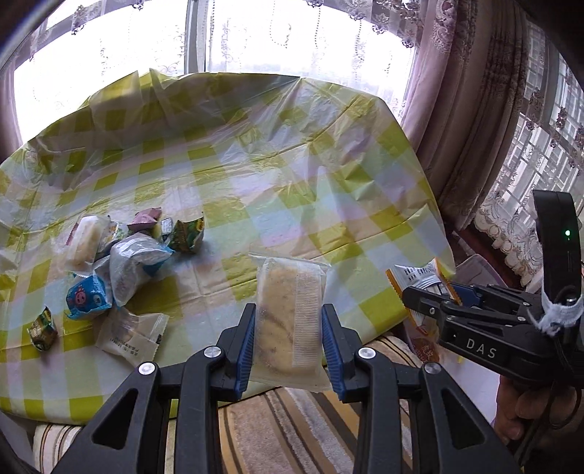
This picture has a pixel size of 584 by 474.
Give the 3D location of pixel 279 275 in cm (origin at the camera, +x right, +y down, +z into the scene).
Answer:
(-0.4, 1.3, 12.5)

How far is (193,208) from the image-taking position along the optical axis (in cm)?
30.2

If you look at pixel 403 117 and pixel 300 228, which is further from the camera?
pixel 403 117

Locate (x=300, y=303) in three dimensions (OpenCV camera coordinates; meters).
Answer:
(0.007, 0.027, 0.118)

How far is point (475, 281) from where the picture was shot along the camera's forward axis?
0.37m

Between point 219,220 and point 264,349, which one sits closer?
point 264,349

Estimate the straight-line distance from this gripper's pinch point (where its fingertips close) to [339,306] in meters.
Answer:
0.11

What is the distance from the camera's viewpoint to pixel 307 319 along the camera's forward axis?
0.11m

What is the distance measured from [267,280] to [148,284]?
0.557 ft

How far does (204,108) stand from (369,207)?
0.47m

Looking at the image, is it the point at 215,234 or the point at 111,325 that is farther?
the point at 215,234

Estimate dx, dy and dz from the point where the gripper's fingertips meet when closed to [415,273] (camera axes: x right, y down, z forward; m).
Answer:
(0.111, -0.016, 0.041)

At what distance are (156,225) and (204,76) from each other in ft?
1.47

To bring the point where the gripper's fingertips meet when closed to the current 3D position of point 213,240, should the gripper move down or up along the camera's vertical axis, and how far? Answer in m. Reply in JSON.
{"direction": "up", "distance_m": 0.049}

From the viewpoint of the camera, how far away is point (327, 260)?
10.32 inches

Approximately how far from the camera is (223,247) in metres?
0.26

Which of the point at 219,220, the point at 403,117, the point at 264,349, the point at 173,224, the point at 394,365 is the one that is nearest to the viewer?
the point at 394,365

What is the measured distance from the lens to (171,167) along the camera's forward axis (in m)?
0.38

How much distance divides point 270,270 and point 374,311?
15.1cm

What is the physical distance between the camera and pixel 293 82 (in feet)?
1.59

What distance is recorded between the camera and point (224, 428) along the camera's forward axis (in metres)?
0.12

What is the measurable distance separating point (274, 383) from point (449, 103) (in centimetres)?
117.2

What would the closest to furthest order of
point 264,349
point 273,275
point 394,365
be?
point 394,365 → point 264,349 → point 273,275

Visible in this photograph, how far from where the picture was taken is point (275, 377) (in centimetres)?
9.9

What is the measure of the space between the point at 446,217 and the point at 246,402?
1836mm

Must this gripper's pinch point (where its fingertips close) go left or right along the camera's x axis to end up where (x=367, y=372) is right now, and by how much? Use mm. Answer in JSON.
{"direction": "right", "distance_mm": 29}

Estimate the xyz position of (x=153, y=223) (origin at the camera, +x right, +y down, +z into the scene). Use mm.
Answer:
(-159, -34, 233)
